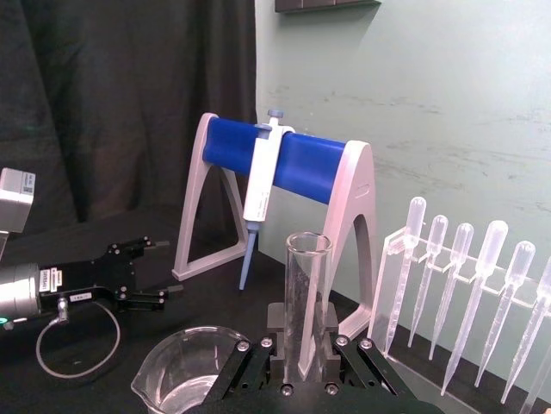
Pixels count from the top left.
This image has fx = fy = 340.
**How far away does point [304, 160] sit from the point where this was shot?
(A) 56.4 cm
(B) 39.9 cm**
(B) 39.9 cm

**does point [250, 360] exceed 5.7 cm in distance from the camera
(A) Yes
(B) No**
(A) Yes

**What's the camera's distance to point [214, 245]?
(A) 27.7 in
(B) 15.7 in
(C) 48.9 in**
(A) 27.7 in

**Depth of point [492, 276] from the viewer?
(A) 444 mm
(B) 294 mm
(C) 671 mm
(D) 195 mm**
(B) 294 mm

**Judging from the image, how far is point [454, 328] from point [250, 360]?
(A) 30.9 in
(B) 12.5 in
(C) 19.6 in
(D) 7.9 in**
(A) 30.9 in

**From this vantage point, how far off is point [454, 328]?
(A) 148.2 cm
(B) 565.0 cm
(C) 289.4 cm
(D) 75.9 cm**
(D) 75.9 cm

